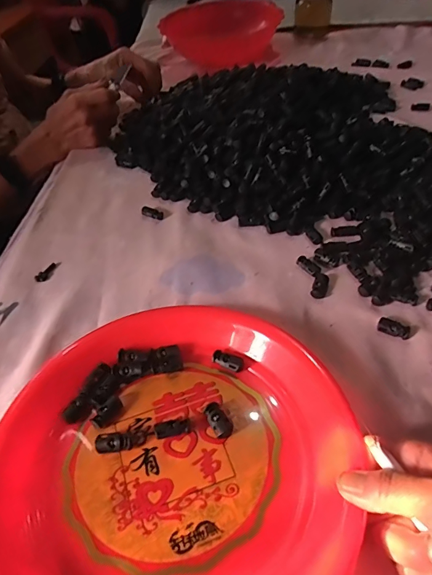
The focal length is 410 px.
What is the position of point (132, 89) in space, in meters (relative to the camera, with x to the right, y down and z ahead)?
(-0.138, -0.326, 0.680)

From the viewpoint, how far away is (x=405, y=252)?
428 mm

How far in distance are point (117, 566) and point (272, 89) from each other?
55.1 centimetres

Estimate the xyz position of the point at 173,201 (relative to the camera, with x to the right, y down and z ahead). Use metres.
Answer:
(-0.055, -0.111, 0.530)

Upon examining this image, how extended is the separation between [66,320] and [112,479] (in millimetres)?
169

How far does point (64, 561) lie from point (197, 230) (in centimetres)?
33.7

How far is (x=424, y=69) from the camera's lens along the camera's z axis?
2.362ft

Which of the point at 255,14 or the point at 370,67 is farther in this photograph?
the point at 255,14

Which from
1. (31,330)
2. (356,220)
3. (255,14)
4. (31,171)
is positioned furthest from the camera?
(255,14)

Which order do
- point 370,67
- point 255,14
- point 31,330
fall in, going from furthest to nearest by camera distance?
point 255,14 > point 370,67 > point 31,330

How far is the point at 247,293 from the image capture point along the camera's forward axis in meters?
0.42

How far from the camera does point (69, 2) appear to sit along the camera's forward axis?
1154mm

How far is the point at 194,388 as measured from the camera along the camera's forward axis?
0.35 metres

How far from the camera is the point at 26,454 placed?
30.7 centimetres

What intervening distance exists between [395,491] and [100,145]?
0.58 m

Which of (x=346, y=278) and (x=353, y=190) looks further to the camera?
(x=353, y=190)

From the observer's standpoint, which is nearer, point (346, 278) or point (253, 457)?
point (253, 457)

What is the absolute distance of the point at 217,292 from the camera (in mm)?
420

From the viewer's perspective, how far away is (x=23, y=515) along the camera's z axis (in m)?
0.28

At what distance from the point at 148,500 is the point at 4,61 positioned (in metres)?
0.80

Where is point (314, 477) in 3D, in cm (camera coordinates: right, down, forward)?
(6.7, 12.9, 28.1)

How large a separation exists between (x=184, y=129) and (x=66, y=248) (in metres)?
0.23

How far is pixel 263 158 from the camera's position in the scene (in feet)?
1.65
